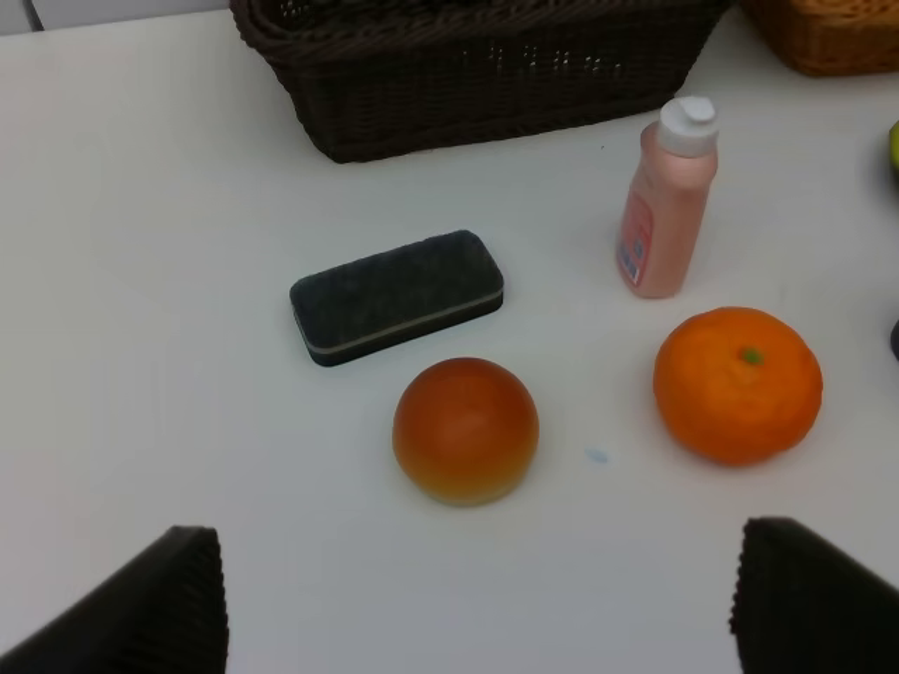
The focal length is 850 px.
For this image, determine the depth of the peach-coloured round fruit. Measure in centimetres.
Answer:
33.8
